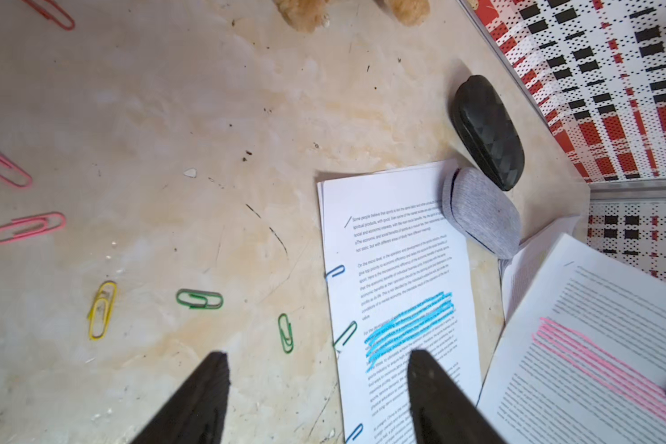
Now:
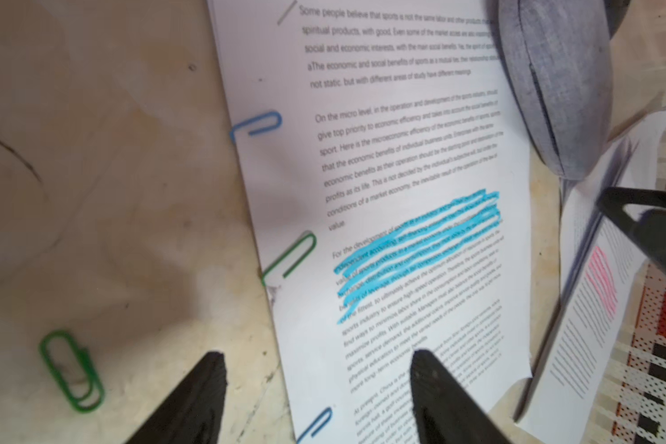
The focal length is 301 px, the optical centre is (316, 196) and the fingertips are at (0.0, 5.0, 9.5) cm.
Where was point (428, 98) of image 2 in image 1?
[409, 246]
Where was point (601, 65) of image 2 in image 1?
[503, 217]
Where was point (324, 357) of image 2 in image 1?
[358, 392]
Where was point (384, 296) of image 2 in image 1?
[389, 357]
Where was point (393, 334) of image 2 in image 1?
[394, 381]
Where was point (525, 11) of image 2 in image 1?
[456, 217]
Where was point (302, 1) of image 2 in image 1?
[353, 216]
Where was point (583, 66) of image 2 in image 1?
[492, 225]
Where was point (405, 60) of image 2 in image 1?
[397, 230]
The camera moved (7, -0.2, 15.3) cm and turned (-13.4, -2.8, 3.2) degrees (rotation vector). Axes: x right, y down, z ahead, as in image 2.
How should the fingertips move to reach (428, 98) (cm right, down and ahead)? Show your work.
Same point in image 1: (409, 246)
Lens distortion: small, but non-square pixels can throw off triangulation
Estimated depth ≈ 15.9 cm
Right of the camera ≈ 5.9 cm
Down from the camera ≈ -4.9 cm
From the fingertips = (right, down, depth) − fingertips = (5.9, -4.9, 15.9) − (0.0, 5.0, 9.5) = (5.9, -9.9, 6.4) cm
Between the fingers? no
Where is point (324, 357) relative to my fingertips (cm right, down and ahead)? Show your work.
Same point in image 1: (358, 392)
Lens distortion: small, but non-square pixels can throw off triangulation
Estimated depth ≈ 14.3 cm
Right of the camera ≈ 0.4 cm
Down from the camera ≈ 7.1 cm
From the fingertips = (right, down, depth) − fingertips = (0.4, 7.1, 14.3) − (0.0, 5.0, 9.5) = (0.4, 2.1, 4.8) cm
Between the fingers? no
